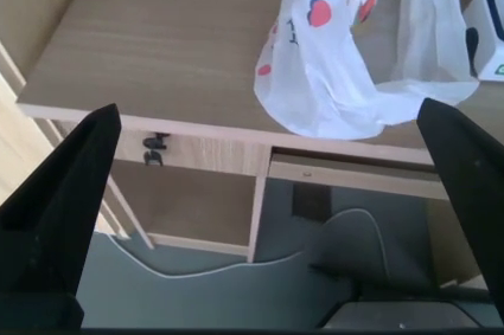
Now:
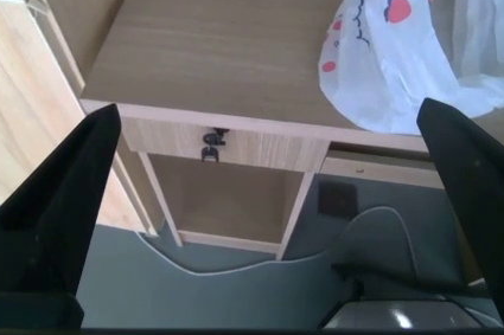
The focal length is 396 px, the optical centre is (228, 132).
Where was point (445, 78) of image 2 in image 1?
[364, 83]
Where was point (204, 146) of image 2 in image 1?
[146, 150]
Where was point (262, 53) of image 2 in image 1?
[204, 57]
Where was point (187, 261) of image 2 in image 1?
[160, 263]
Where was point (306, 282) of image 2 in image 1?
[276, 284]
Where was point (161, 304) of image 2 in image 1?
[131, 307]
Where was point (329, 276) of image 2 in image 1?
[299, 278]
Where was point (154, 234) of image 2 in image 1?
[126, 237]
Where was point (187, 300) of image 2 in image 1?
[157, 302]
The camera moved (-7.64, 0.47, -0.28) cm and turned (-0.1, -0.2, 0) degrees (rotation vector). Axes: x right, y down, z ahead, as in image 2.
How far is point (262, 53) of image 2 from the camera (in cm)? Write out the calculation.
Match in image 1: (204, 57)
Lens distortion: small
Without the rotation = (204, 57) rotated by (0.1, 0.2, 0) degrees = (205, 56)
Shift in x = 205 - 262 = -57 px
Pixels from centre = 205 - 228 = -23 px
Depth = (focal length * move right - pixels from centre * move ahead) / shift = (396 * (-7.64) - (-23) * (-0.28)) / (-57) = (-3025.44 - 6.44) / (-57) = -3031.88 / (-57) = 53.2 cm
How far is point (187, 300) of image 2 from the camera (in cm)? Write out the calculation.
Match in image 1: (157, 302)
Lens distortion: small
Without the rotation = (157, 302) rotated by (0.1, 0.2, 0) degrees = (158, 301)
Shift in x = 158 - 187 = -29 px
Pixels from centre = 158 - 228 = -70 px
Depth = (focal length * move right - pixels from centre * move ahead) / shift = (396 * (-7.64) - (-70) * (-0.28)) / (-29) = (-3025.44 - 19.6) / (-29) = -3045.04 / (-29) = 105.0 cm
